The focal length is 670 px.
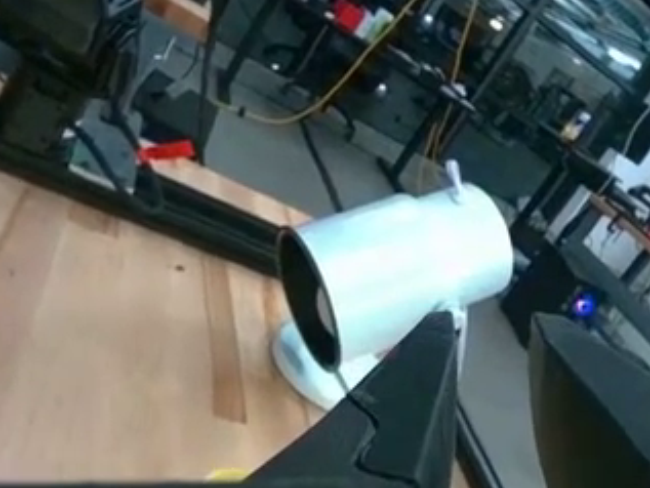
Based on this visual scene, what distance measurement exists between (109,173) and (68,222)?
0.057 m

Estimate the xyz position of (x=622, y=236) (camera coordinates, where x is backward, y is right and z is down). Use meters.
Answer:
(-3.431, 1.624, -0.039)

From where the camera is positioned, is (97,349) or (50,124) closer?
(97,349)

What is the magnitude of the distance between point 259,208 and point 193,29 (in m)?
0.896

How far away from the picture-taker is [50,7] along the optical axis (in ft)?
1.535

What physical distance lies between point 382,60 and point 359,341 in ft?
12.241

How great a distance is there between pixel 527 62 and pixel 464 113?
1.956ft

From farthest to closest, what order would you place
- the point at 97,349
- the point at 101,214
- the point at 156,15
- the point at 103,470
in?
1. the point at 156,15
2. the point at 101,214
3. the point at 97,349
4. the point at 103,470

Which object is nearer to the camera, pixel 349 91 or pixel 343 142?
pixel 349 91

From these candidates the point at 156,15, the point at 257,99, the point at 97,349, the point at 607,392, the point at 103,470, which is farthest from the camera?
the point at 257,99

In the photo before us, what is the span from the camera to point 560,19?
166.73 inches

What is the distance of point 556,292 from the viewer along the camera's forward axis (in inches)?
127.69

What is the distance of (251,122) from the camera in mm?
3876

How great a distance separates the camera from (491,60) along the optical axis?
420.9 centimetres

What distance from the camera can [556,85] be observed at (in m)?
4.367

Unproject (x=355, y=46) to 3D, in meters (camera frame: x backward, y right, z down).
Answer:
(-3.807, 0.184, -1.130)

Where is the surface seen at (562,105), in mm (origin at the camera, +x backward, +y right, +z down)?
(-4412, 1650, -966)

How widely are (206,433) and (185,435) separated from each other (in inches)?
0.53

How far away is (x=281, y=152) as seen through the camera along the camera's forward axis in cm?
370.3

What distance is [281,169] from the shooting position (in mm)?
3459

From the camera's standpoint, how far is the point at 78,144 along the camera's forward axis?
568 millimetres

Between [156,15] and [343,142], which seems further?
[343,142]

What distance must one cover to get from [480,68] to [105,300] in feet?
13.455
